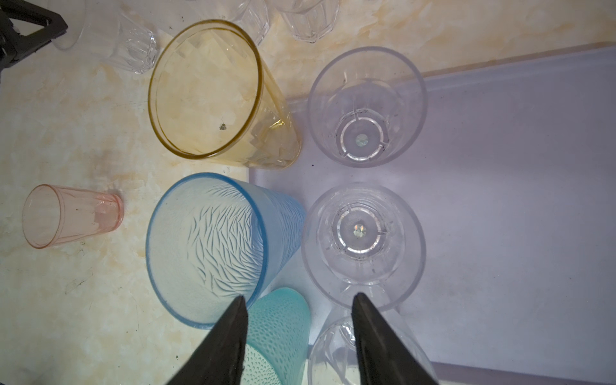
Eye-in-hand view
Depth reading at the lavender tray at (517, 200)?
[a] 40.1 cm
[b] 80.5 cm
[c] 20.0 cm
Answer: [c] 20.0 cm
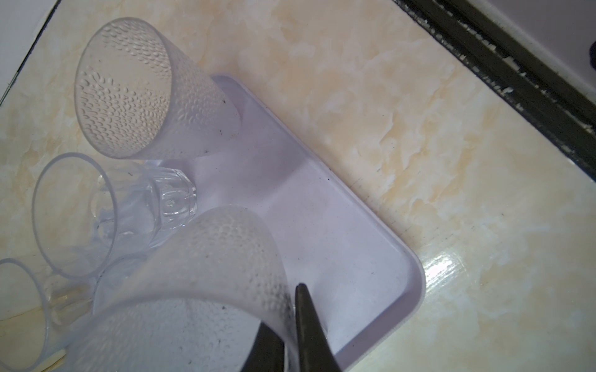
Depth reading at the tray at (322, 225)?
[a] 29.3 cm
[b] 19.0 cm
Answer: [b] 19.0 cm
